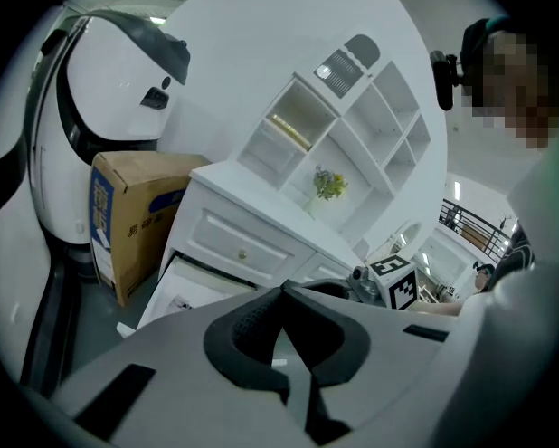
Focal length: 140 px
(1) Where in the image can you see any drawer?
Solution: <185, 287>
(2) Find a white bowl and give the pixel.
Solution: not in the image
(3) Find the depth of the point at <360, 135>. Don't use digits.
Solution: eighty-three centimetres
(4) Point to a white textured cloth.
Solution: not in view
(5) what depth is the point at <332, 214> at
Don't use digits.
Solution: one hundred nine centimetres
